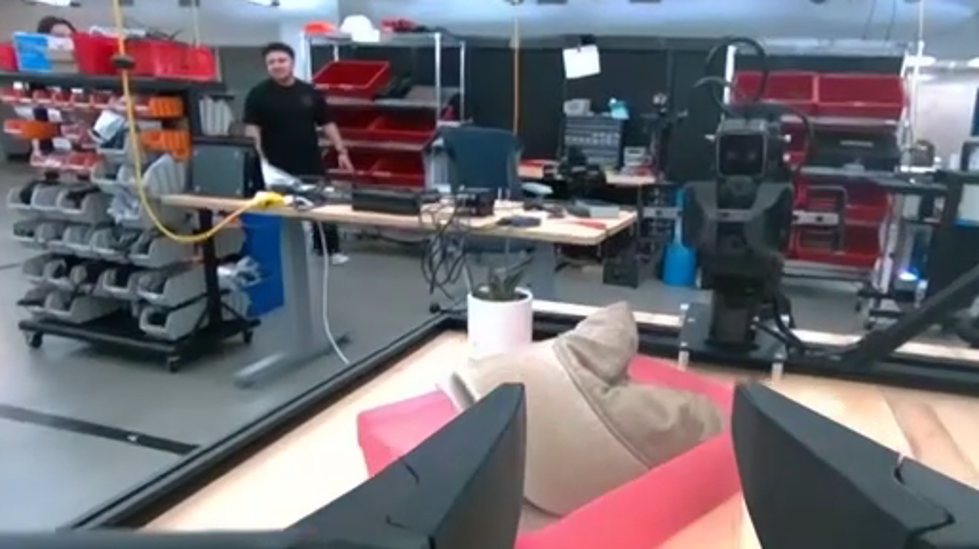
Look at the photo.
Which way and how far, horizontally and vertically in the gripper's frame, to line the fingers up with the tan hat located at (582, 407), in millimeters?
8 mm to the left and 150 mm down

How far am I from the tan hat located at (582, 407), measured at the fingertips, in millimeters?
310 mm

